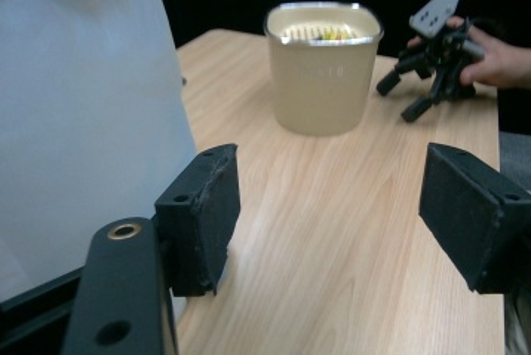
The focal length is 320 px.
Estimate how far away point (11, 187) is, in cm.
10.5
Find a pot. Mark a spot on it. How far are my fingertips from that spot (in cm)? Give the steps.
Where the fingertips would meet: at (339, 195), depth ≈ 11.2 cm
Pot: at (322, 69), depth ≈ 36.5 cm
Ahead = object depth - fingertip depth = 36.5 - 11.2 = 25.3 cm
Right of the fingertips ≈ 0.5 cm
Down from the fingertips ≈ -12.8 cm
Distance = √(ahead² + right² + down²) = √(25.3² + 0.5² + (-12.8)²) = 28.4 cm
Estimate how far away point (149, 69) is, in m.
0.157
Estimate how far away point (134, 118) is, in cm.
15.0
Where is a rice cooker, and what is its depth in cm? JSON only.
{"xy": [76, 124], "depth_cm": 12.1}
